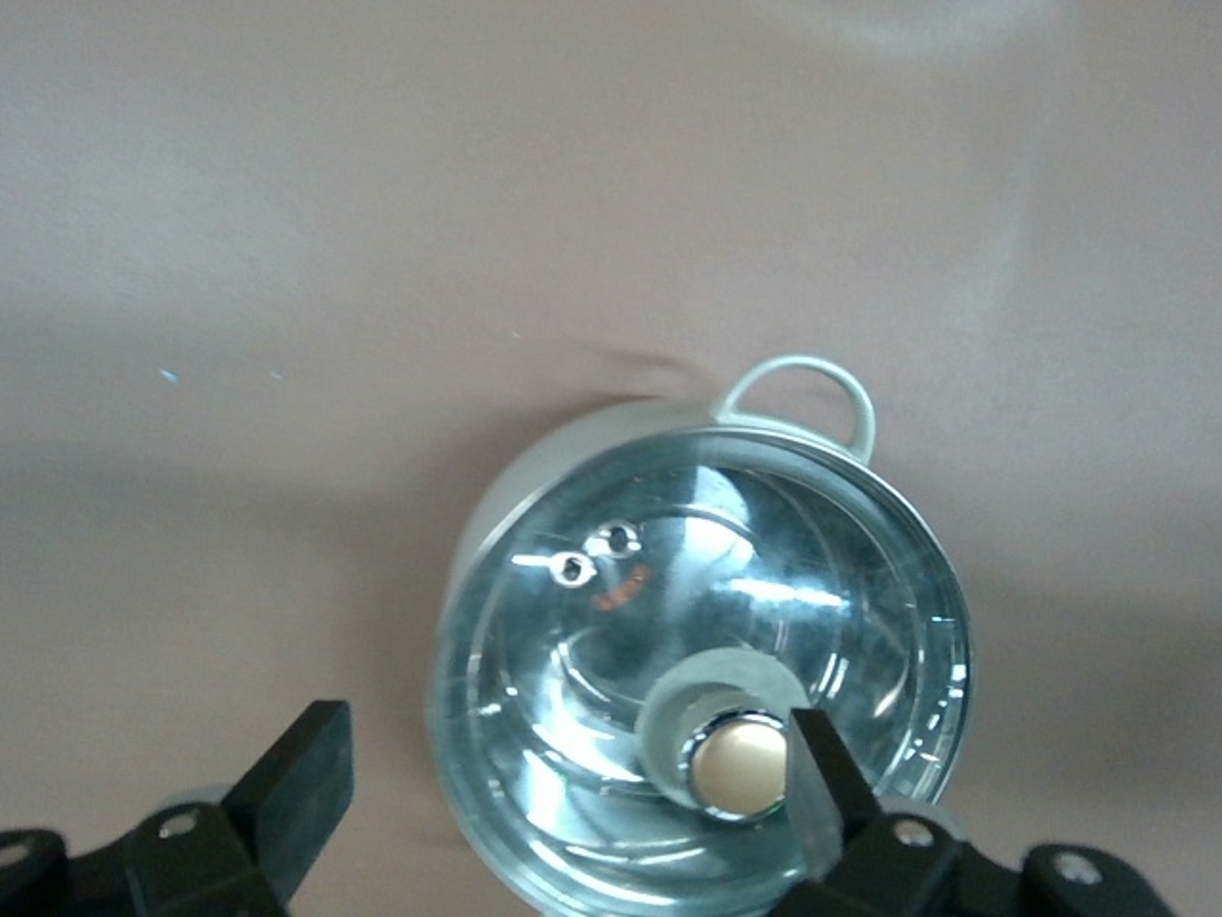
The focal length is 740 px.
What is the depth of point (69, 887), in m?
0.098
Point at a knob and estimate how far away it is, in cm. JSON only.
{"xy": [741, 765], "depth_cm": 25.8}
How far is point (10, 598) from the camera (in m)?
0.409
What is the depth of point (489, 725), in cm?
32.6
